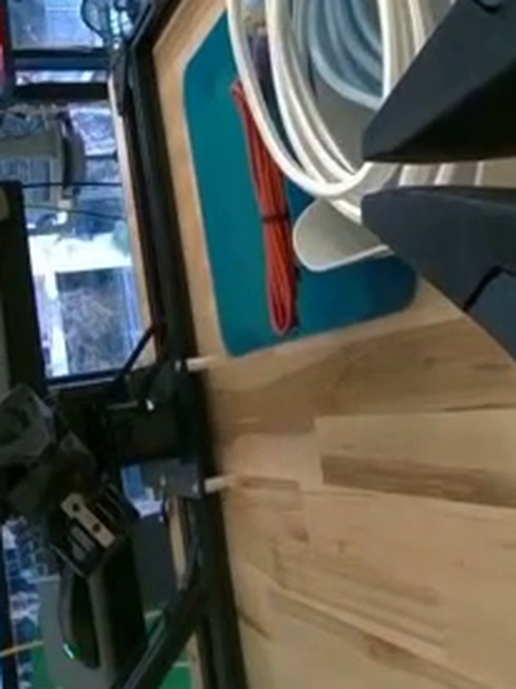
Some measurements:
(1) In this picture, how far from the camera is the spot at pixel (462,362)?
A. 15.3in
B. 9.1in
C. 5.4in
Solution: A
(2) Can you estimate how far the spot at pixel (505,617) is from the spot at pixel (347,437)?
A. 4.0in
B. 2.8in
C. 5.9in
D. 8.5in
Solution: C
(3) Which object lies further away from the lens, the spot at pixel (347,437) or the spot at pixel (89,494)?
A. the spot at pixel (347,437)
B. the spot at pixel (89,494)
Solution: B
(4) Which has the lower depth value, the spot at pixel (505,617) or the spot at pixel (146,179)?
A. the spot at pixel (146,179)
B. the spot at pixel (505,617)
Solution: B
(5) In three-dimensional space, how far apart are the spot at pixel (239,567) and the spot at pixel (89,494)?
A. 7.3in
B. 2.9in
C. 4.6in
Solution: A
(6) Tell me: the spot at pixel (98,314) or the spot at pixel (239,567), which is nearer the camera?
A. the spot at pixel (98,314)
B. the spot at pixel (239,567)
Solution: B
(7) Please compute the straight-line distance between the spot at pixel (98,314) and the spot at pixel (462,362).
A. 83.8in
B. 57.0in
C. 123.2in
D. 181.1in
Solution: C
